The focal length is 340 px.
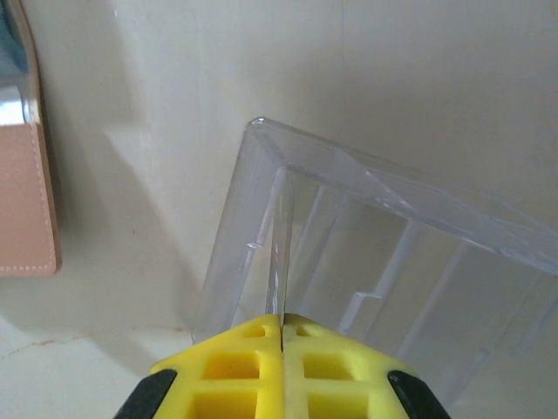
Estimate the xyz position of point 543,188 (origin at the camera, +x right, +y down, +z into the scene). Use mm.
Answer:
(94, -7, 119)

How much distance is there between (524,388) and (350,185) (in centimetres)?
12.0

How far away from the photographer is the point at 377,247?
134mm

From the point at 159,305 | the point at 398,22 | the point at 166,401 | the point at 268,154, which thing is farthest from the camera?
the point at 159,305

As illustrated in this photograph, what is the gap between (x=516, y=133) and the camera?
114 millimetres

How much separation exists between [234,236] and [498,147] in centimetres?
10.2

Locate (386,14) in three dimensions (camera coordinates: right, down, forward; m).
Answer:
(0.035, -0.062, 0.108)

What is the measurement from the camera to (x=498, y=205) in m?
0.123

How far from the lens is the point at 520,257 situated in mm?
128

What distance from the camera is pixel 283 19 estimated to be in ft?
0.367

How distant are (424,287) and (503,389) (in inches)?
2.53

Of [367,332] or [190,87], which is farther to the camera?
[367,332]

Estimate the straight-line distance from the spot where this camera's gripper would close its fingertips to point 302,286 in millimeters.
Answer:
51

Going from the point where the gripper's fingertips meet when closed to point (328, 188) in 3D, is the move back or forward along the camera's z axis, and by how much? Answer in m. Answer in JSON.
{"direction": "forward", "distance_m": 0.037}

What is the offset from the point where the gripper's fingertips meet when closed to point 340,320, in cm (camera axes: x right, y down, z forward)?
(2.6, 1.4, 5.2)

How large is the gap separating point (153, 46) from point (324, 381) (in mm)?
118

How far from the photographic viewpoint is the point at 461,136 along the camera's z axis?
0.384 ft

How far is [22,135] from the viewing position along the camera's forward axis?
4.96 inches

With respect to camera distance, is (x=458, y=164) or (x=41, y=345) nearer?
(x=458, y=164)

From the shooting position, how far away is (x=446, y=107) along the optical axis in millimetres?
114

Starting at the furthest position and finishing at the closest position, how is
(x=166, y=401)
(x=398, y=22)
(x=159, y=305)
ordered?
(x=159, y=305) > (x=398, y=22) > (x=166, y=401)

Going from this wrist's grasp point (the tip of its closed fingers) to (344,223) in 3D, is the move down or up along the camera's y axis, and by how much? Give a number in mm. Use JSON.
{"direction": "up", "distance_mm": 28}

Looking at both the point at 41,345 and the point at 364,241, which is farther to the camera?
the point at 41,345

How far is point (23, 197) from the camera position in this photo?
0.424ft

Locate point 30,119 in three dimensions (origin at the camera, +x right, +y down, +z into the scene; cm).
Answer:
(-9.1, -3.3, 12.6)

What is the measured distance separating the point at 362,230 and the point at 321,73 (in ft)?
0.195

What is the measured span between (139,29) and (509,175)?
0.458ft
